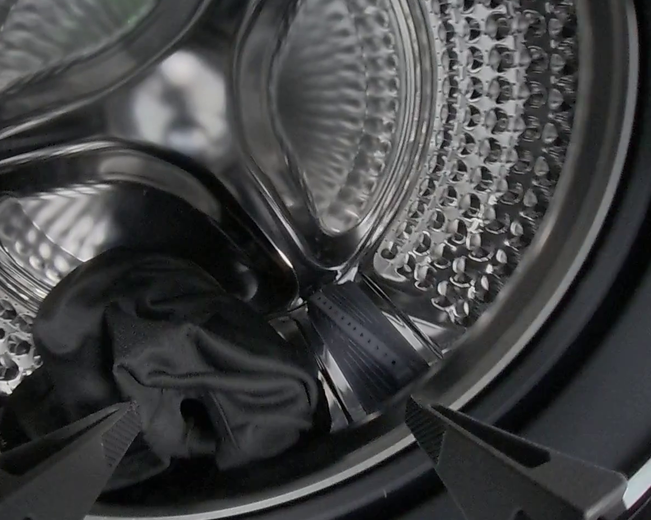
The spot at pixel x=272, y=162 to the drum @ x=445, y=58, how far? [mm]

Around 215 millimetres

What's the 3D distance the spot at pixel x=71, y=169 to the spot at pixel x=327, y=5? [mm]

Around 272 millimetres

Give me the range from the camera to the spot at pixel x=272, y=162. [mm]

Around 244 millimetres

